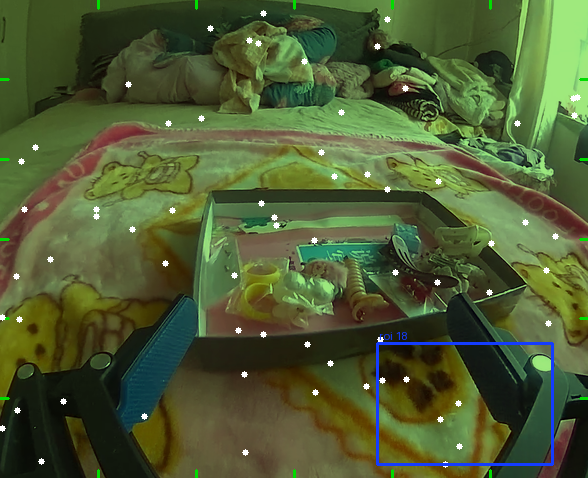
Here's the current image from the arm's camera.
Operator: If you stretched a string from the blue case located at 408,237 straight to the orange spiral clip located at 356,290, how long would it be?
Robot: 4.2 inches.
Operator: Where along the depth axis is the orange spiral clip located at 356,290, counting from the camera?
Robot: 10.3 inches.
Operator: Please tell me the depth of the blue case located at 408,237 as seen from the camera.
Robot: 12.8 inches.
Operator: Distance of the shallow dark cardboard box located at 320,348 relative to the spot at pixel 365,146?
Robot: 24.9 inches.
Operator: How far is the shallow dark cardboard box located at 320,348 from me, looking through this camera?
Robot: 8.0 inches.
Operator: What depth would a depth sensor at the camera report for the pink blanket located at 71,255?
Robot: 11.3 inches.
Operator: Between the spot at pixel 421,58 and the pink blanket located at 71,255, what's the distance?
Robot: 82.4 inches.
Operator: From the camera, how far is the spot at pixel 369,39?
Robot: 68.2 inches.
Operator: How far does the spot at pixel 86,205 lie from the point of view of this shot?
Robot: 15.1 inches.
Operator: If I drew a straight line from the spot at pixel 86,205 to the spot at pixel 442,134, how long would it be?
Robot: 67.2 inches.
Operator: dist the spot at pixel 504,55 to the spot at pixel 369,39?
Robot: 39.6 inches.
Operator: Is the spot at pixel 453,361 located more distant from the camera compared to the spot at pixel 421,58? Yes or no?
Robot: No.
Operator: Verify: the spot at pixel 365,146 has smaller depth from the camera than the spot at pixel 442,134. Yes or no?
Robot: Yes.
